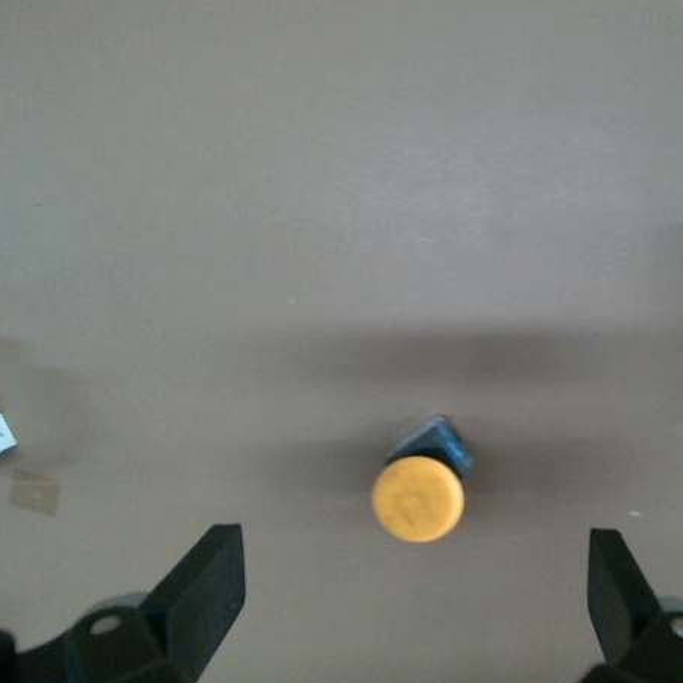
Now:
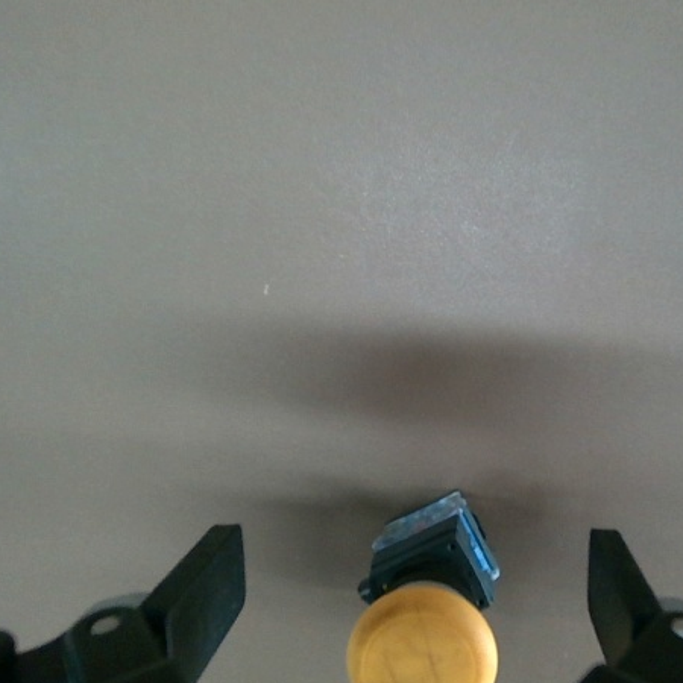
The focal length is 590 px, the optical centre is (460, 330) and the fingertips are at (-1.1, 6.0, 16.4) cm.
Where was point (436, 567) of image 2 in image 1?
[424, 452]
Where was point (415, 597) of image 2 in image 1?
[408, 463]
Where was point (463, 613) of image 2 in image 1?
[440, 471]
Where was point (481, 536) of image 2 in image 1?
[457, 439]
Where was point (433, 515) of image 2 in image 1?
[422, 429]
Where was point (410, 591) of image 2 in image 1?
[406, 461]
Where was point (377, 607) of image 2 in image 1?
[386, 471]
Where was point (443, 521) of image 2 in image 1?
[428, 431]
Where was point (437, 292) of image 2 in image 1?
[406, 284]
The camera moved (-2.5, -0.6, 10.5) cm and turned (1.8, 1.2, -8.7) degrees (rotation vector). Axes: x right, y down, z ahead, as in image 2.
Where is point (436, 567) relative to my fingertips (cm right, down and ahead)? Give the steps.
Match in image 1: (424, 452)
Lens distortion: small
Without the rotation = (424, 452) rotated by (-1.8, -1.2, 8.7) degrees = (392, 464)
Shift in y = 464 − 567 = -103 px
Pixels from centre = 464 − 330 = 134 px
Depth = (focal length × move down − pixels from centre × move ahead) ÷ shift = (590 × (-0.6) − 134 × 10.5) ÷ (-103) = (-354 − 1407) ÷ (-103) = -1761 ÷ (-103) = 17.1 cm
Right of the camera = (x − centre x) × depth ÷ focal length = (436 − 460) × 17.1 ÷ 590 = -0.7 cm
Down from the camera = (y − centre y) × depth ÷ focal length = (567 − 330) × 17.1 ÷ 590 = 6.9 cm
From the fingertips = (right, down, depth) − fingertips = (-0.7, 6.9, 17.1) − (-1.1, 6.0, 16.4) = (0.4, 0.9, 0.7) cm
Would closing now pinch that exact spot? maybe
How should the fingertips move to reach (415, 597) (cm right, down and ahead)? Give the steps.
Match in image 1: (408, 463)
Lens distortion: small
Without the rotation = (408, 463) rotated by (-1.8, -1.2, 8.7) degrees = (374, 472)
Shift in y = 472 − 597 = -125 px
Pixels from centre = 472 − 330 = 142 px
Depth = (focal length × move down − pixels from centre × move ahead) ÷ shift = (590 × (-0.6) − 142 × 10.5) ÷ (-125) = (-354 − 1491) ÷ (-125) = -1845 ÷ (-125) = 14.8 cm
Right of the camera = (x − centre x) × depth ÷ focal length = (415 − 460) × 14.8 ÷ 590 = -1.1 cm
Down from the camera = (y − centre y) × depth ÷ focal length = (597 − 330) × 14.8 ÷ 590 = 6.7 cm
From the fingertips = (right, down, depth) − fingertips = (-1.1, 6.7, 14.8) − (-1.1, 6.0, 16.4) = (0.0, 0.7, -1.6) cm
Would closing now pinch that exact spot? yes
